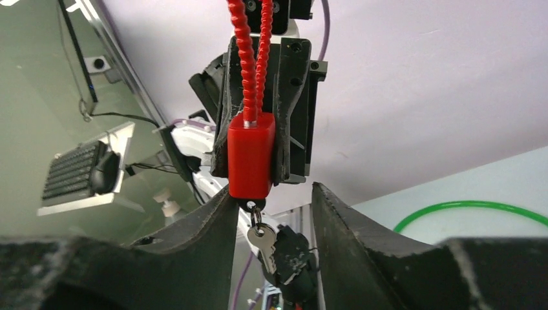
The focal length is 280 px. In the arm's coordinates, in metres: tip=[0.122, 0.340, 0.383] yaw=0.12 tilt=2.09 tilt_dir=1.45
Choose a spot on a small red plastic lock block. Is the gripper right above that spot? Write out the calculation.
Small red plastic lock block: pixel (250, 140)
Going straight down, the gripper lands: below the image
Gap right in the image ≈ 0.003 m
Gap up in the image ≈ -0.028 m, ignoring height (the point only appears above the landing spot because of the viewpoint)
Image right, in the arm's axes = (cos(yaw), sin(yaw)) = (cos(0.12), sin(0.12)) = (0.993, 0.120)
Image up, in the arm's axes = (-sin(yaw), cos(yaw)) = (-0.120, 0.993)
Move = gap right × image right + gap up × image up = 0.003 × (0.993, 0.120) + (-0.028) × (-0.120, 0.993) = (0.006, -0.027) m
Target = tip + move = (0.122, 0.340) + (0.006, -0.027) = (0.128, 0.313) m
Length of the move = √(0.006² + (-0.027)²) = 0.028 m
Lined up (within 0.02 m)? 0.028 ≥ 0.02, so no
